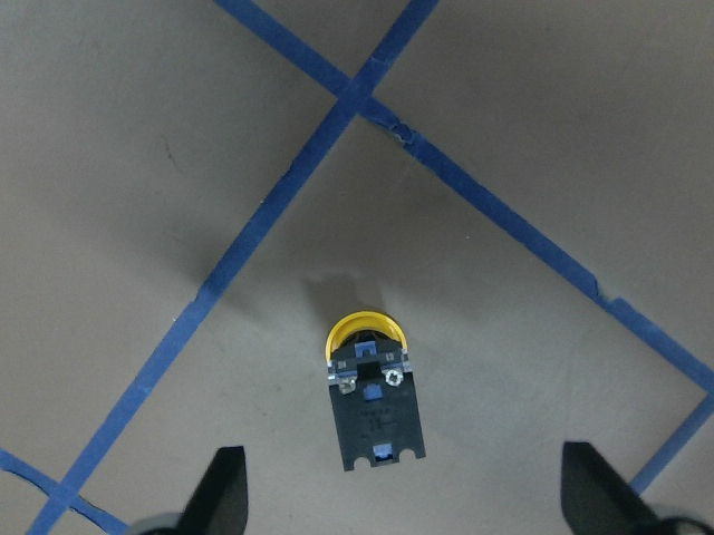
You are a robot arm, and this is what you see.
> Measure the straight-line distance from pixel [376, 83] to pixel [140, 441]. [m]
0.207 m
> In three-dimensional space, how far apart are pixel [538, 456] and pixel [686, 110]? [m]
0.184 m
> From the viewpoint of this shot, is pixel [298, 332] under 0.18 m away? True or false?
false
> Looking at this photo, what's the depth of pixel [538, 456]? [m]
0.269 m
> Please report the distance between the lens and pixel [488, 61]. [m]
0.233 m
